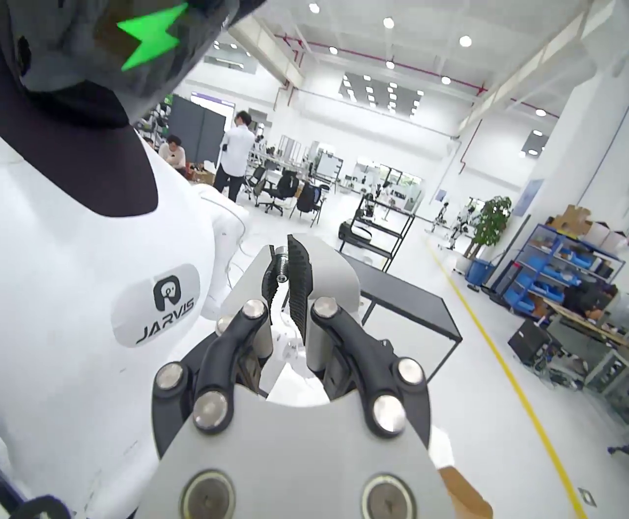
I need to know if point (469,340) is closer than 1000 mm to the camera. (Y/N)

N

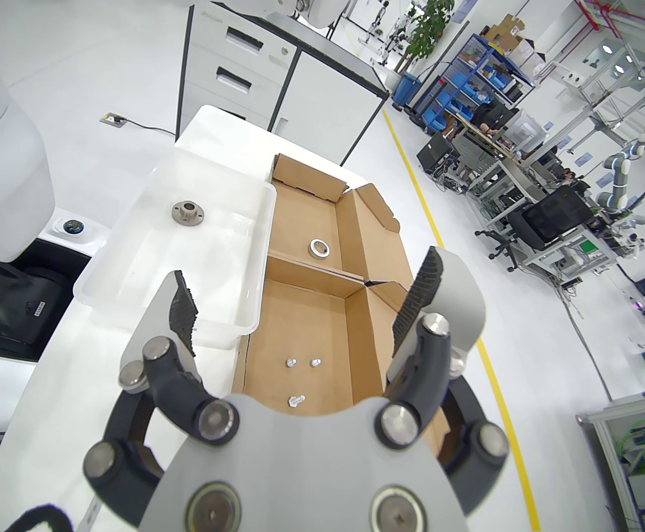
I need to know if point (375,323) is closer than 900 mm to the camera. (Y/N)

Y

